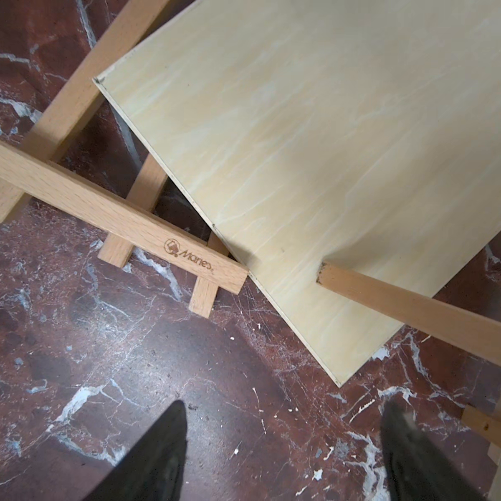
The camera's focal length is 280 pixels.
### Are the gripper and the flat board @ column 345, row 151 aligned to within 4 centimetres? Answer yes or no.
No.

### Along the gripper's pointing direction, would the fallen easel @ column 94, row 203 lie beyond a 5 centimetres advance? Answer yes or no.
Yes.

### Is the fallen easel @ column 94, row 203 located on the left relative to the gripper in this image? Answer yes or no.
Yes.

### Seen from my wrist camera, is the fallen easel @ column 94, row 203 above or below my line, and how far? Round it. Don't use digits.
Up by three centimetres.

### Tool tip moves 10 centimetres along its heading. Still short of the flat board @ column 345, row 151 afterwards? Answer yes or no.
Yes.

